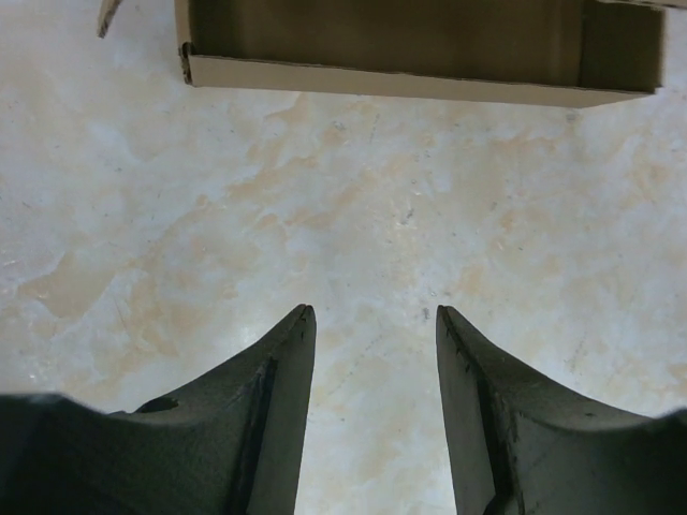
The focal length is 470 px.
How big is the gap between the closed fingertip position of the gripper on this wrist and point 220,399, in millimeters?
78

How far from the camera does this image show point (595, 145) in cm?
31.9

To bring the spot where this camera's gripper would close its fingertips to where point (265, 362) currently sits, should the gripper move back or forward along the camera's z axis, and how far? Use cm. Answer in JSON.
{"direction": "back", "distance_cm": 5.2}

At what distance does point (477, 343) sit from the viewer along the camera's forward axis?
0.11m

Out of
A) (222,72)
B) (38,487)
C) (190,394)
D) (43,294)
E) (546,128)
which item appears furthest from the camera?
(546,128)

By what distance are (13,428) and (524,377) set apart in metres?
0.08

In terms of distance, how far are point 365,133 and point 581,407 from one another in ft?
0.75

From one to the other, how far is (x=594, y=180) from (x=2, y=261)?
36.1cm

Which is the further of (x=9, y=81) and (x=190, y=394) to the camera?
(x=9, y=81)

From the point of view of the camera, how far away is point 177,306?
0.841ft

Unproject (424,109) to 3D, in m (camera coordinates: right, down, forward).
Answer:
(0.050, -0.091, 0.282)

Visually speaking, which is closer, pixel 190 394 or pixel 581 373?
pixel 190 394

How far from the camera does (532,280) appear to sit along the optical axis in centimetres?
31.6

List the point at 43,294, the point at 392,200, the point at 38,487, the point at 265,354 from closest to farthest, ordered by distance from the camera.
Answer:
the point at 38,487 → the point at 265,354 → the point at 43,294 → the point at 392,200

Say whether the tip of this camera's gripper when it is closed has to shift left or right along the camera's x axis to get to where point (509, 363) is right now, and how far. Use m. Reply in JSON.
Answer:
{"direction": "right", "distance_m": 0.025}

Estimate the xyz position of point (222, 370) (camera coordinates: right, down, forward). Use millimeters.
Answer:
(-24, 23, 95)

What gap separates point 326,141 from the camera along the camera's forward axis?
26.8 cm

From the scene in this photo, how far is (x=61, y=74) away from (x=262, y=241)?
0.410 ft

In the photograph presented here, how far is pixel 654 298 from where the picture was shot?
0.35 metres

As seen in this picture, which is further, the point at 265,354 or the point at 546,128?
the point at 546,128

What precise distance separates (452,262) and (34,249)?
9.08 inches

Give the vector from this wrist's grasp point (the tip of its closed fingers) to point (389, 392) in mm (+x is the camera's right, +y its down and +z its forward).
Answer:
(19, 67, 147)

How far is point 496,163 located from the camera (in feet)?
0.98

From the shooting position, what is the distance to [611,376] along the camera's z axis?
0.34 m

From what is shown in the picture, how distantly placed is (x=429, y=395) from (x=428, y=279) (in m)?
0.08

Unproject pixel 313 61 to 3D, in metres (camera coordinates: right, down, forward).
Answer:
(-0.016, -0.110, 0.261)

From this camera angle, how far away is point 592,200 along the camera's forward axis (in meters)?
0.32
